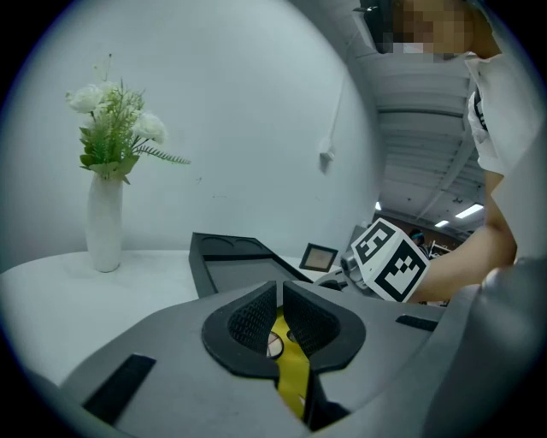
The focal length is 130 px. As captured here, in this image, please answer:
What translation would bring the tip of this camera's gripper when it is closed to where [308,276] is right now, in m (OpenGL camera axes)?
(0.117, -0.164, -0.342)

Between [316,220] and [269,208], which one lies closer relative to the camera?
[269,208]

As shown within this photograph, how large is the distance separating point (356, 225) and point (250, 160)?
1.386m

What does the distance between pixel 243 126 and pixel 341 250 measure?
4.370ft

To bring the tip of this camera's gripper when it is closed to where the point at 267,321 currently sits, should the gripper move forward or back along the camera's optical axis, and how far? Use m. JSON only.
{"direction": "back", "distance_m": 0.023}

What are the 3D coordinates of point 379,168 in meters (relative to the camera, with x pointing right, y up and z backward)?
(1.536, 0.734, -1.534)

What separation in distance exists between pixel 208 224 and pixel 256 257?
19.3 cm

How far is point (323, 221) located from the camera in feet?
2.717

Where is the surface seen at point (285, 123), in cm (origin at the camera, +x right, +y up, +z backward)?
(3.8, 37.8, -44.5)

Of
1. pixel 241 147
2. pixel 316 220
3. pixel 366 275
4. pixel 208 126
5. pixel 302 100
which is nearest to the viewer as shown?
pixel 366 275

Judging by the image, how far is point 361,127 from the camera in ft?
2.834

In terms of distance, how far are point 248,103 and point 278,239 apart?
0.560 metres

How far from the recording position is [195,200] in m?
0.342

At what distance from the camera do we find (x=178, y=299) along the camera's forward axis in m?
0.181

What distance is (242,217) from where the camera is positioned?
45.7 cm

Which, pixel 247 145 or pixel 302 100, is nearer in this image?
pixel 247 145

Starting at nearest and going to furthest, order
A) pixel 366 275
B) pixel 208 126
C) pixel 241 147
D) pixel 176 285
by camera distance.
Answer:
1. pixel 366 275
2. pixel 176 285
3. pixel 208 126
4. pixel 241 147

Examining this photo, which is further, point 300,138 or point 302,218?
point 302,218

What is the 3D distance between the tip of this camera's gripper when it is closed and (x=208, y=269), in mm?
149

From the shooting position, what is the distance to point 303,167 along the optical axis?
1.895 feet

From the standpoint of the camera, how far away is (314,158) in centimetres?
60.4

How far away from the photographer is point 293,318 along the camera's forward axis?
89mm

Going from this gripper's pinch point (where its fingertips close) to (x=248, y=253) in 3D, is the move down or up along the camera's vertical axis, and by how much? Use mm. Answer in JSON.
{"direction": "down", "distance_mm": 34}

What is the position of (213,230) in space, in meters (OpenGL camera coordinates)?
(-0.204, -0.039, -0.400)

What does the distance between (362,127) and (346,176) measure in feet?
1.852

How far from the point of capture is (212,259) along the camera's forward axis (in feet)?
0.798

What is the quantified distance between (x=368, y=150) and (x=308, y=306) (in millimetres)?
1580
